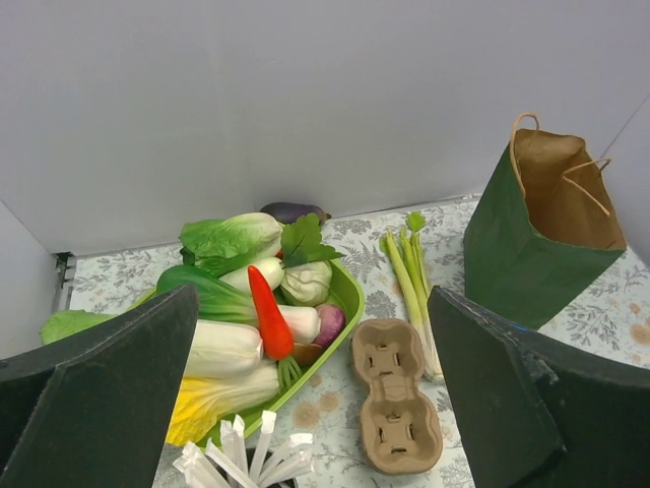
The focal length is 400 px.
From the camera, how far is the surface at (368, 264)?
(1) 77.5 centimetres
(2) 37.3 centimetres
1
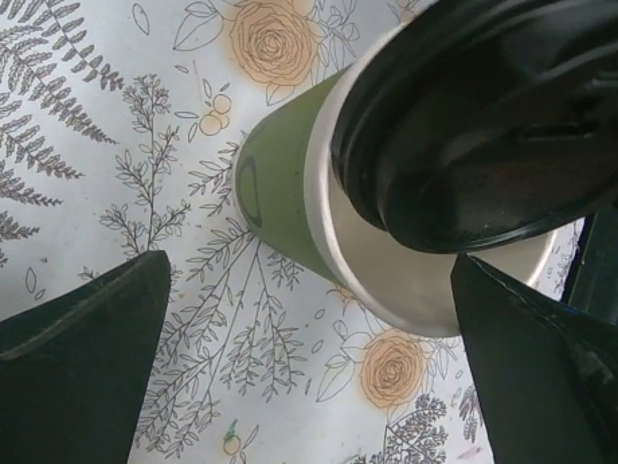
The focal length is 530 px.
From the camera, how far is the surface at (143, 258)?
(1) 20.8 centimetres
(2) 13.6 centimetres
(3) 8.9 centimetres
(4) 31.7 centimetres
2
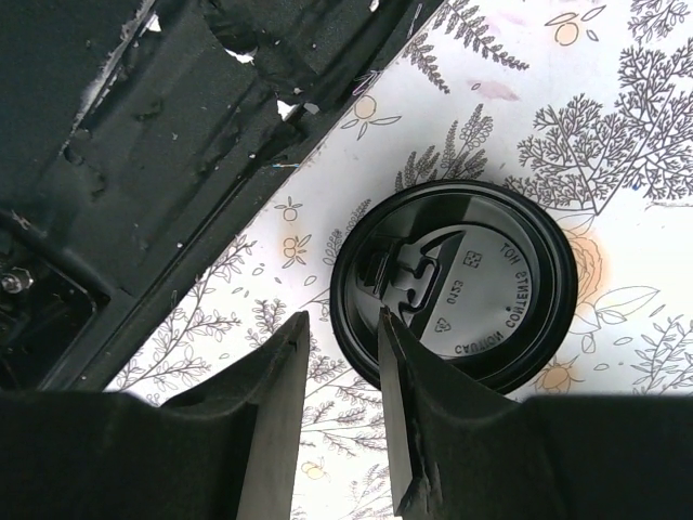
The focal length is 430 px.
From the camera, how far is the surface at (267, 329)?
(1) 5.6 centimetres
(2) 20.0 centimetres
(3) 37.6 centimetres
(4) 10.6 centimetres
2
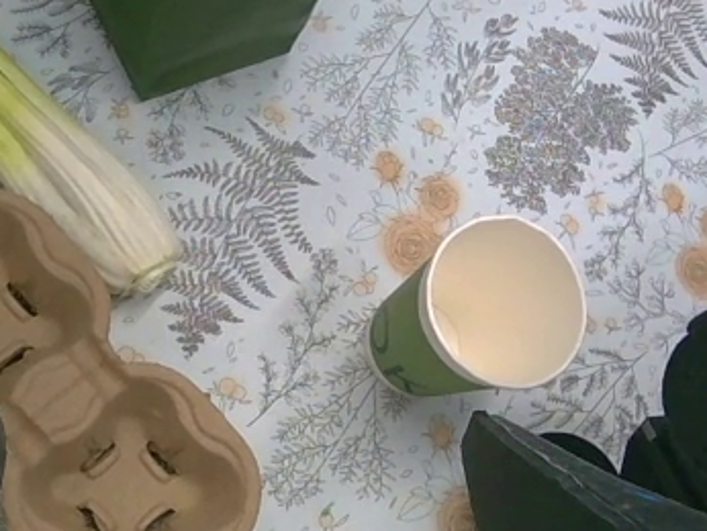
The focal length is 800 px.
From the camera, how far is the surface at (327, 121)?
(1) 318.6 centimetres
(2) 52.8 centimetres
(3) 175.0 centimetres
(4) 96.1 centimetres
2
